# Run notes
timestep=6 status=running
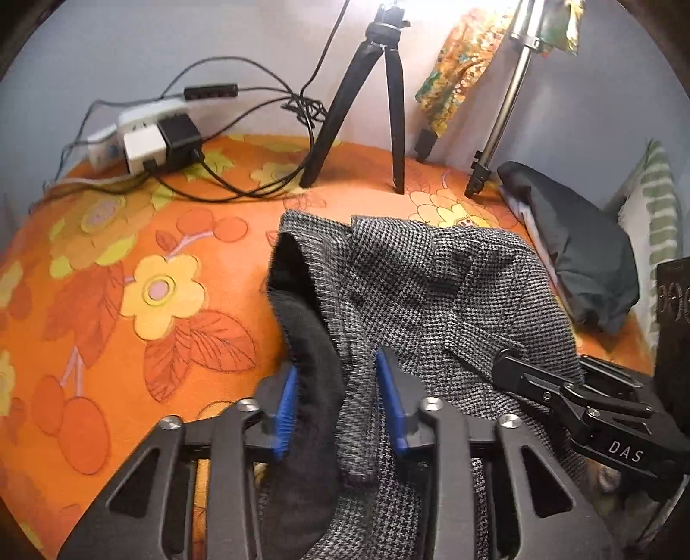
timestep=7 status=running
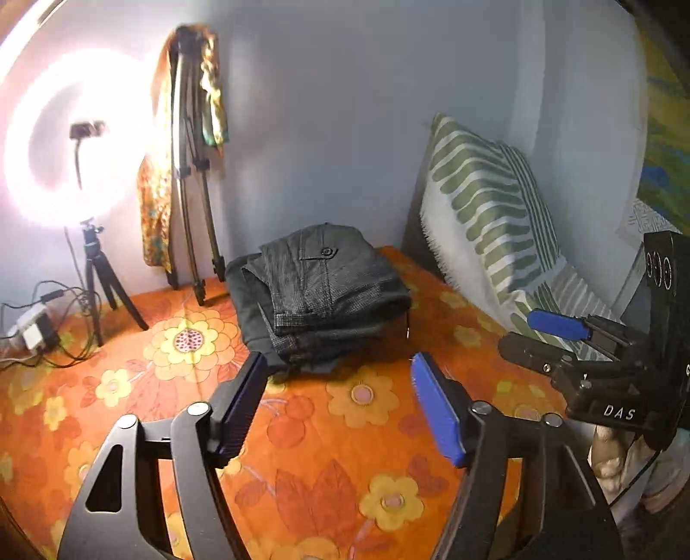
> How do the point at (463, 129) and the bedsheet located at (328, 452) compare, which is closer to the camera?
the bedsheet located at (328, 452)
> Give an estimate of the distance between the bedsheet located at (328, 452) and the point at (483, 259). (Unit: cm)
53.7 centimeters
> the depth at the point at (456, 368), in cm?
38.8 centimeters
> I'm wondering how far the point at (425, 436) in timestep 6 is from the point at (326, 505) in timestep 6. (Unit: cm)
6.4 centimeters
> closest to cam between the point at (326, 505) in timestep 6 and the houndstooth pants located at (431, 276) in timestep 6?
the point at (326, 505) in timestep 6
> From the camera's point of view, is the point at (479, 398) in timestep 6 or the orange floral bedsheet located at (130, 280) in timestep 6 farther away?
the orange floral bedsheet located at (130, 280) in timestep 6
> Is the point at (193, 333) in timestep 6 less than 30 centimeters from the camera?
yes
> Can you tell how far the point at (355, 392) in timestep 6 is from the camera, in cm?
11.0 centimeters
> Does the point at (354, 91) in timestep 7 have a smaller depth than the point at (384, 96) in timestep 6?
no
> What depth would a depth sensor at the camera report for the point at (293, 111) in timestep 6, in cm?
22.1 centimeters
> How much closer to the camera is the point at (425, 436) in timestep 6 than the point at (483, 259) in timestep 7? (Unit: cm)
50.0 centimeters
